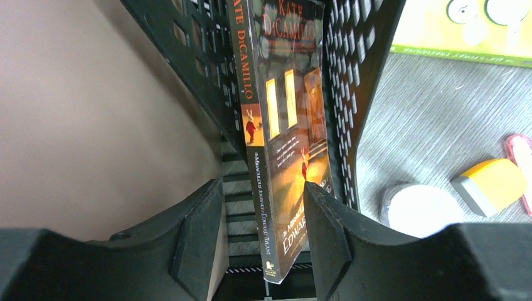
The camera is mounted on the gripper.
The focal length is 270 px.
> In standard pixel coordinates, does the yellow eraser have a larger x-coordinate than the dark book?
yes
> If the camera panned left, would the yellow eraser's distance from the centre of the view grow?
yes
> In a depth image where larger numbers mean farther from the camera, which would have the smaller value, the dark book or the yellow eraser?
the dark book
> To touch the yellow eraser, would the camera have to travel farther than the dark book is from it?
yes
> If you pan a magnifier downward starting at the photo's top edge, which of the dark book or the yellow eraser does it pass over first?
the dark book
